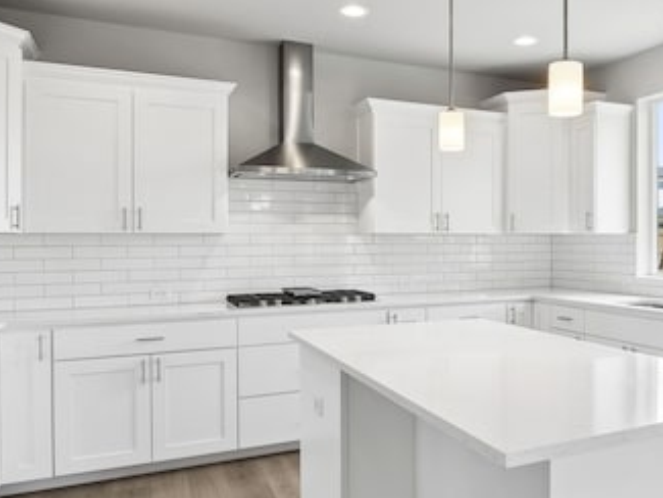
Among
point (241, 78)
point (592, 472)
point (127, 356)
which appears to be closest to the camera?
point (592, 472)

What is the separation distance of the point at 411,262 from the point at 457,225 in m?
0.51

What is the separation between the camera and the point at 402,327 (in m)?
2.96

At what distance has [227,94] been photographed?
4.39 meters

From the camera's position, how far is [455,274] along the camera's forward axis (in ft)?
17.2

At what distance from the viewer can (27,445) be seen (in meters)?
3.77

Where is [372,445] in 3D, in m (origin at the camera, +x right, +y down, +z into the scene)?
(0.16, 0.73, 2.41)

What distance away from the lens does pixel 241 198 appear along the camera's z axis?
470cm

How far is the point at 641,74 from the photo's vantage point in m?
4.45

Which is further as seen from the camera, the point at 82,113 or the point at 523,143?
the point at 523,143

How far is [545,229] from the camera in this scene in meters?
4.79

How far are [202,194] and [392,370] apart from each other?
2.55m

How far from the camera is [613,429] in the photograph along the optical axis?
54.0 inches

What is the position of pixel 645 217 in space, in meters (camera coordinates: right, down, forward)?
(2.34, -0.24, 4.52)

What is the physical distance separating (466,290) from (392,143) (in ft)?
4.55

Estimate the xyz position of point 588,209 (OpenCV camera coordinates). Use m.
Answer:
(1.89, -0.30, 4.54)

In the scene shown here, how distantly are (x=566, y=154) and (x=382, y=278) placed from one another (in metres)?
1.70

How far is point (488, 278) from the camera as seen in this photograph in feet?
17.5

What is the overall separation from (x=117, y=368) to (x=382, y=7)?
2546 mm

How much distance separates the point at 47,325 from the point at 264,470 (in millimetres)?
1415

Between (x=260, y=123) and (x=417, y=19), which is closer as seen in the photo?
(x=417, y=19)

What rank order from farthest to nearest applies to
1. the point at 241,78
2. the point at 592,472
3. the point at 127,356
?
the point at 241,78
the point at 127,356
the point at 592,472
